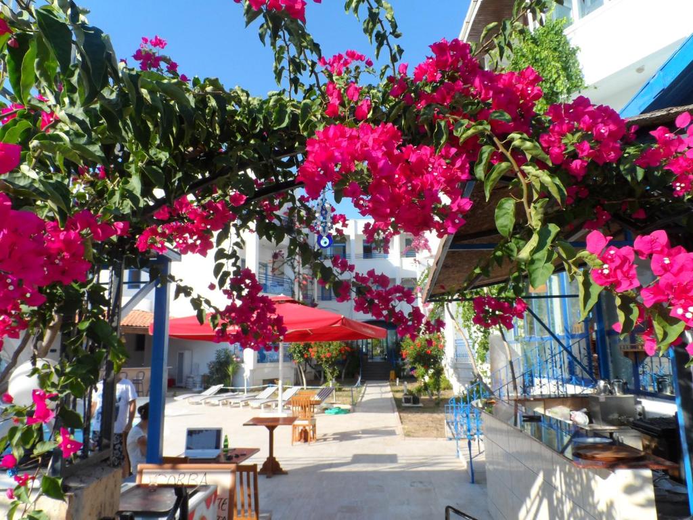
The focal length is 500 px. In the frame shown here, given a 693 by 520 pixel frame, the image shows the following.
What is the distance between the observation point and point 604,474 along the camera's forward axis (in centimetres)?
266

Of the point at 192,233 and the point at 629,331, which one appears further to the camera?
the point at 192,233

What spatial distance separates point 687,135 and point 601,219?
512 millimetres

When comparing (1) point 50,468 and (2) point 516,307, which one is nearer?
(1) point 50,468

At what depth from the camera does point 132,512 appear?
2.87 metres

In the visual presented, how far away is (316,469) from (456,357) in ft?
35.6

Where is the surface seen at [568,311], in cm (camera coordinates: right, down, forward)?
(332, 77, 740)

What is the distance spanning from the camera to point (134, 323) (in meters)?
19.6

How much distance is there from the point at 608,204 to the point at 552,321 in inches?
241

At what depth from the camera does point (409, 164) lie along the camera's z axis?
193 centimetres

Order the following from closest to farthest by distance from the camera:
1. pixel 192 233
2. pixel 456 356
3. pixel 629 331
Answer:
pixel 629 331 → pixel 192 233 → pixel 456 356

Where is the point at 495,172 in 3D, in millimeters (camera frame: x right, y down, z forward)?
(485, -285, 1609)

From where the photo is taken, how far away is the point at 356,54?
92.3 inches

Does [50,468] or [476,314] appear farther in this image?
[476,314]

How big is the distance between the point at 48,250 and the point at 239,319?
2121 mm

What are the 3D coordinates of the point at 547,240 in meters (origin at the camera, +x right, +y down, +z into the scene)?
(0.55, -0.05, 1.35)

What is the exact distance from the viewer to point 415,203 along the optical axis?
1.93 metres

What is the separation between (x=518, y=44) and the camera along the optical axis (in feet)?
27.8

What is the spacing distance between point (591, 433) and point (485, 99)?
2.72 metres

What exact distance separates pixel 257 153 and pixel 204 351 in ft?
71.6

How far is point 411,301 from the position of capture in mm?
3459

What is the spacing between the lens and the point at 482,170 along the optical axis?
171 cm

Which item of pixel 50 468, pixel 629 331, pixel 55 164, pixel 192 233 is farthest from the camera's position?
pixel 192 233
